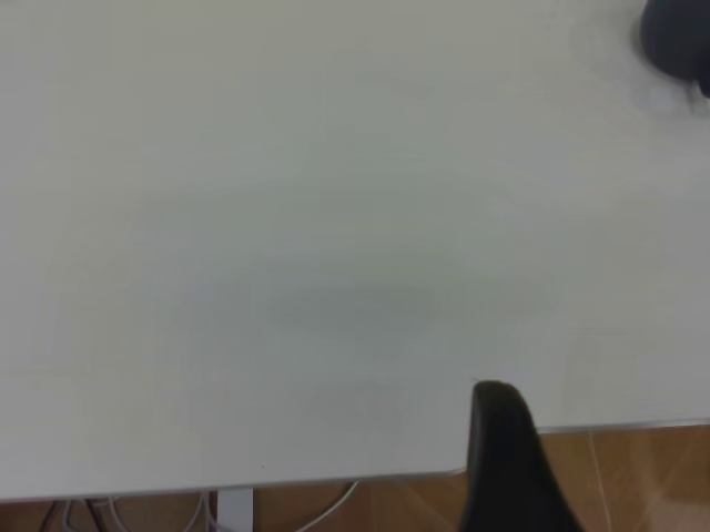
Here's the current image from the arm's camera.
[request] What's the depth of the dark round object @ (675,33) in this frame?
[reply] It's about 19.8 in away.
